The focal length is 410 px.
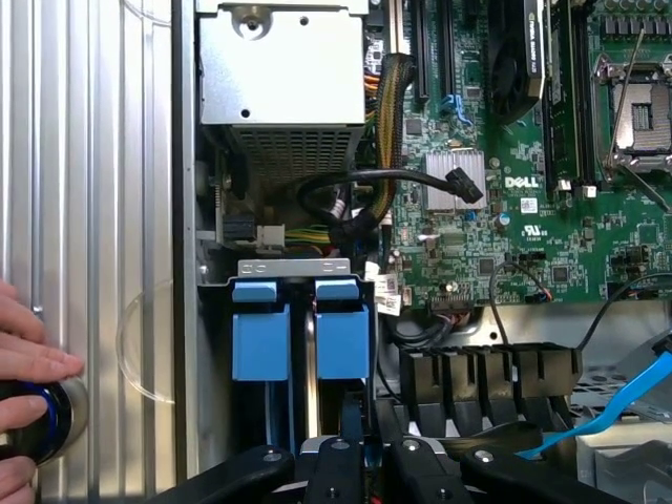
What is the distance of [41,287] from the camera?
0.314 meters

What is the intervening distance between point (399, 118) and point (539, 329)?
211mm

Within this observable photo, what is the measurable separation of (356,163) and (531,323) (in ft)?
0.624

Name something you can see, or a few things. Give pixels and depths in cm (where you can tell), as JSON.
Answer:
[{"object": "disk", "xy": [341, 336], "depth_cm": 16.5}, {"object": "blue ribbon cable", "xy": [620, 404]}, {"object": "round button", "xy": [42, 420], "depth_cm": 27.0}, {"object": "grey power-supply box", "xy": [285, 74], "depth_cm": 15.9}]

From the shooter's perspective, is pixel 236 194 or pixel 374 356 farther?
pixel 236 194

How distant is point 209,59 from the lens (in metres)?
0.157

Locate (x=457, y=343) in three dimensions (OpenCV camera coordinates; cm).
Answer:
(9.5, 6.8, 32.2)

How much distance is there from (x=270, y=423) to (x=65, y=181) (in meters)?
0.262

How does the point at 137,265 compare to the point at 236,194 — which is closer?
the point at 236,194

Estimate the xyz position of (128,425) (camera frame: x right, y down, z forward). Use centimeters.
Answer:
(-15.8, 12.9, 31.3)

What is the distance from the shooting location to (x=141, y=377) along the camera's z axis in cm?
31.6

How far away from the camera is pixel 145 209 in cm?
32.3

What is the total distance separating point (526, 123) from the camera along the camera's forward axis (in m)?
0.322

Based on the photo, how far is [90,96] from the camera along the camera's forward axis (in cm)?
32.4

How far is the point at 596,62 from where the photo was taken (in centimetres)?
32.7

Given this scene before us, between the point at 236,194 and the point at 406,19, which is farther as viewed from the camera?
the point at 406,19

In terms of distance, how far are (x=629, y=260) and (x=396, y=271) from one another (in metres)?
0.184

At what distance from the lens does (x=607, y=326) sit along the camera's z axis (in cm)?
33.5
